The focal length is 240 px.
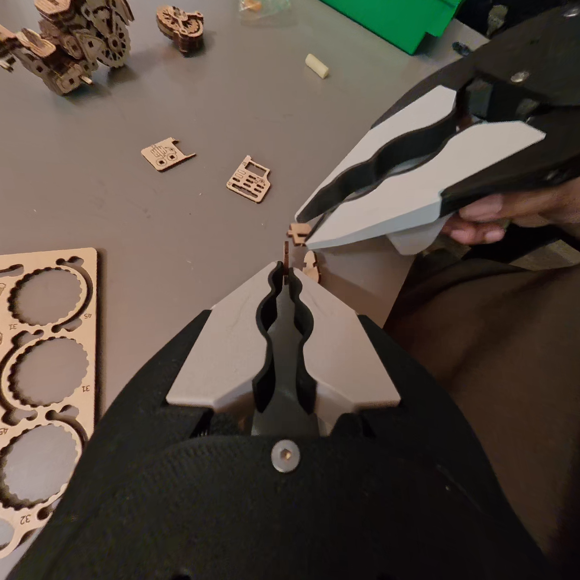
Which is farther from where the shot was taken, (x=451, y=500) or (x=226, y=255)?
(x=226, y=255)

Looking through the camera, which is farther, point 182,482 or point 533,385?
point 533,385

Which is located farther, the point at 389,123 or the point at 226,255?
the point at 226,255

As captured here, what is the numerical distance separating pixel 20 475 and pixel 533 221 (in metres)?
0.323

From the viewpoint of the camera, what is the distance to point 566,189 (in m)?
0.116

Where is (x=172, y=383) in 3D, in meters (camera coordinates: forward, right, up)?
(0.068, -0.033, -0.026)

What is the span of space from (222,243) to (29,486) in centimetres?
15.3

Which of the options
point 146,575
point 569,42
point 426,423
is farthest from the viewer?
point 569,42

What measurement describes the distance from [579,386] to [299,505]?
15.0cm

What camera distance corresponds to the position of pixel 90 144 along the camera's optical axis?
6.88 inches

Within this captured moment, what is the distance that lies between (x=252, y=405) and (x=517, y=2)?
6.830 feet

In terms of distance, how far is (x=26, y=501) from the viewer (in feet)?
0.357

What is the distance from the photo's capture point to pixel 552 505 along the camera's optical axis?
0.322 ft

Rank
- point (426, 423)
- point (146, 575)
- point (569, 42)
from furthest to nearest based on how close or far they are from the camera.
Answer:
point (569, 42) > point (426, 423) > point (146, 575)

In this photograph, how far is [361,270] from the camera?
0.610 feet

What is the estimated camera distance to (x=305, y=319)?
101 millimetres

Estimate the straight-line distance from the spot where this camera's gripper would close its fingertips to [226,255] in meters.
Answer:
0.048

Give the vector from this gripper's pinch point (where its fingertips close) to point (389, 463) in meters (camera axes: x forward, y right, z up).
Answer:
(-0.103, 0.020, -0.049)

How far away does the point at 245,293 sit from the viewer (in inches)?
4.17

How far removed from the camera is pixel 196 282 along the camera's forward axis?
15.8cm

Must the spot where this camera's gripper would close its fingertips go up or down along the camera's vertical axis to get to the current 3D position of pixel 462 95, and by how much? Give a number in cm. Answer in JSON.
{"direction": "up", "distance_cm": 8.6}

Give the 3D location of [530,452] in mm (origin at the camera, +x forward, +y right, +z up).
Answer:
(109, 108, -73)

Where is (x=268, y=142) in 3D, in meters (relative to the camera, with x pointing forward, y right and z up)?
(0.211, -0.018, 0.128)

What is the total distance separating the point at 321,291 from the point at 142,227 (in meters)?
0.132

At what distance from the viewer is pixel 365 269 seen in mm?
187

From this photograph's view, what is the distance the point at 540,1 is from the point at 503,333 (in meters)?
1.937

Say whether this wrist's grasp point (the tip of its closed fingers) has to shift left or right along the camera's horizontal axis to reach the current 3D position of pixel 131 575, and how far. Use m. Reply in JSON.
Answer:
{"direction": "left", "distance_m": 0.024}
